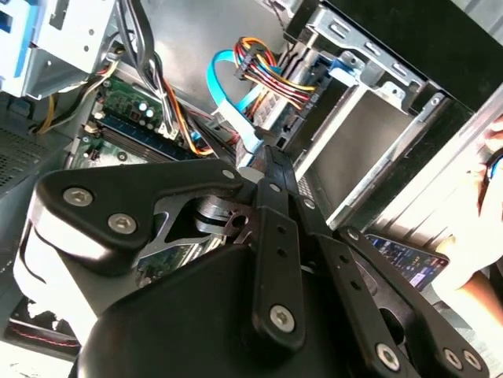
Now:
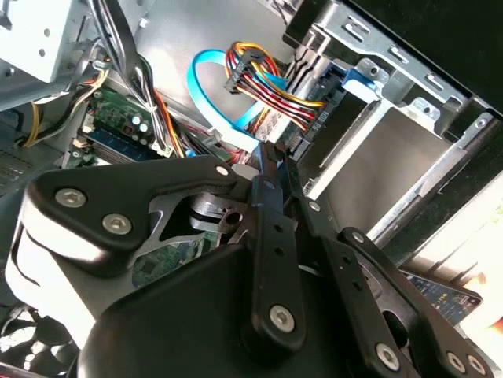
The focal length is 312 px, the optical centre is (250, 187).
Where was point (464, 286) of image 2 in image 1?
[435, 249]
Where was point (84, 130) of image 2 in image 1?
[96, 116]
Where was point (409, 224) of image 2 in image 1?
[383, 183]
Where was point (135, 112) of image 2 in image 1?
[141, 99]
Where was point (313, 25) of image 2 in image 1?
[307, 25]
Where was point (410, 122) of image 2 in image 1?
[383, 101]
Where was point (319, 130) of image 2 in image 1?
[311, 109]
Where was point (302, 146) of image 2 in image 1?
[297, 122]
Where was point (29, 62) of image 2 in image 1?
[74, 56]
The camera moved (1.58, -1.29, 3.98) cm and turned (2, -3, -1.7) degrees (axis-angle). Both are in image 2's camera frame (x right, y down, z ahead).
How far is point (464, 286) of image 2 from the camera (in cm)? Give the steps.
In image 1: (435, 249)
Lens distortion: small
With the camera's turn undone = (435, 249) rotated by (-2, 3, 1.7) degrees = (457, 269)
Shift in y = 269 - 286 = -17 px
Pixels from centre = 269 - 187 = 82 px
Depth = (focal length × move down - pixels from centre × move ahead) / shift = (312 × (-1.29) - 82 × 3.98) / (-17) = (-402.48 - 326.36) / (-17) = -728.84 / (-17) = 42.9 cm
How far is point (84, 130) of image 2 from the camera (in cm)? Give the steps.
In image 1: (96, 116)
Lens distortion: small
With the camera's turn undone = (96, 116) rotated by (-2, 3, 1.7) degrees = (119, 125)
Shift in x = 119 - 84 = 35 px
Pixels from centre = 119 - 250 = -131 px
Depth = (focal length × move right - pixels from centre × move ahead) / shift = (312 × 1.58 - (-131) × 3.98) / 35 = (492.96 - (-521.38)) / 35 = 1014.34 / 35 = 29.0 cm
